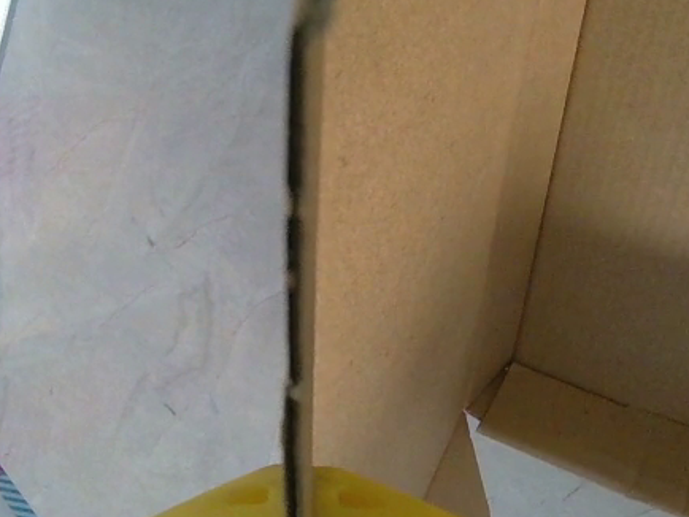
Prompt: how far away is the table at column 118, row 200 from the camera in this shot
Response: That's 40.0 cm.

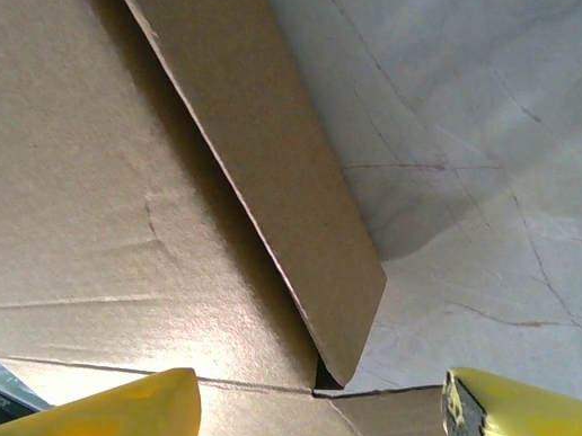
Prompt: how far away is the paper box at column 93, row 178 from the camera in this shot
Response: That's 9.6 cm.

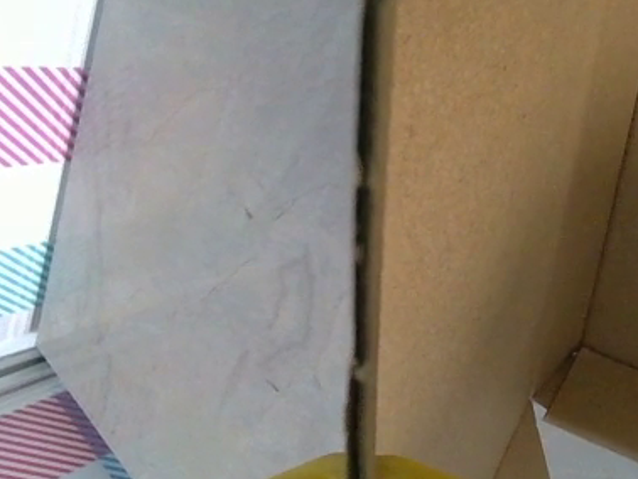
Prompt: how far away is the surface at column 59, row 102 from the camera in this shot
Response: That's 51.5 cm.

